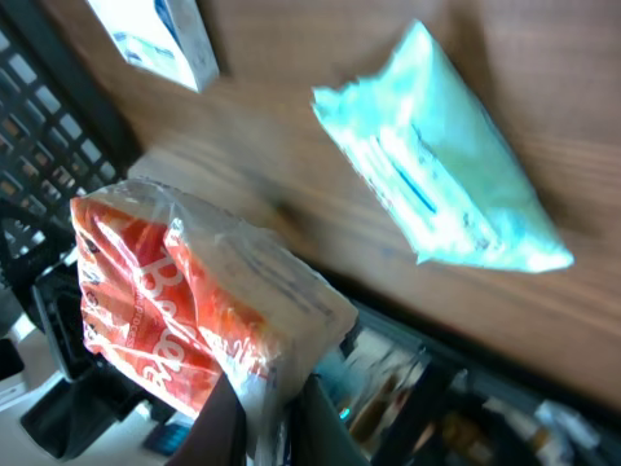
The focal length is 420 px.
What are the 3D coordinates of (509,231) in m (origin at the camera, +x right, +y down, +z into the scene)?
(0.086, -0.001, 0.191)

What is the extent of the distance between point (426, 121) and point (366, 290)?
0.867ft

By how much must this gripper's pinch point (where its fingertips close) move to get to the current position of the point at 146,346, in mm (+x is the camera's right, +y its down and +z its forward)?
(-39, -1, 24)

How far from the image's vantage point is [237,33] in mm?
245

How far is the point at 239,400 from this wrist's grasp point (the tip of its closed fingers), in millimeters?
20

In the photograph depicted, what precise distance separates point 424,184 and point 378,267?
178 mm

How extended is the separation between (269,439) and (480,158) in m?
0.157

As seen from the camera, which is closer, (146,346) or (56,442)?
(146,346)

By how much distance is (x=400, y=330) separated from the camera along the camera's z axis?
0.380 m

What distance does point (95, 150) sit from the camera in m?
0.468

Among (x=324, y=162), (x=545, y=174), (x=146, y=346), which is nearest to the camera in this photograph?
(x=146, y=346)

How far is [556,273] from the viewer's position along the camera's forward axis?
24.1 centimetres

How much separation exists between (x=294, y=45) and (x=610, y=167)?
0.513 ft

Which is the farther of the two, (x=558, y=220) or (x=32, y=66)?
(x=32, y=66)

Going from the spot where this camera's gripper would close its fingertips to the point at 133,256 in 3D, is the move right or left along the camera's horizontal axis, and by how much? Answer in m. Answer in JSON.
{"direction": "left", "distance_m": 0.040}

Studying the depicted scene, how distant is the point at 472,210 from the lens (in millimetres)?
191

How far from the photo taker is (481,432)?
35.7cm

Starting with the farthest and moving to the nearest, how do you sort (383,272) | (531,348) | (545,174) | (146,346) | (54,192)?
1. (54,192)
2. (383,272)
3. (531,348)
4. (545,174)
5. (146,346)

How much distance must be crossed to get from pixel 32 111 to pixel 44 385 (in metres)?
0.269

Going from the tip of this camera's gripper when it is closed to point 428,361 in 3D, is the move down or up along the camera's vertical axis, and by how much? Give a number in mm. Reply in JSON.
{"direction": "down", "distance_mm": 76}

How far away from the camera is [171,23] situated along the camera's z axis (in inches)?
9.28

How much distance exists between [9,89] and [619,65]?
46.3 cm

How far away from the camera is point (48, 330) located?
24.5 cm

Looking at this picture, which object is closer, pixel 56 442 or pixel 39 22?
pixel 56 442

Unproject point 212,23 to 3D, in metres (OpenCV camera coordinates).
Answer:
(-0.060, -0.128, 0.252)

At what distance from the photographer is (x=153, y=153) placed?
19.85 inches

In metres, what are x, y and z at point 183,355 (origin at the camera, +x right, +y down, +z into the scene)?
(-0.035, 0.034, 0.114)
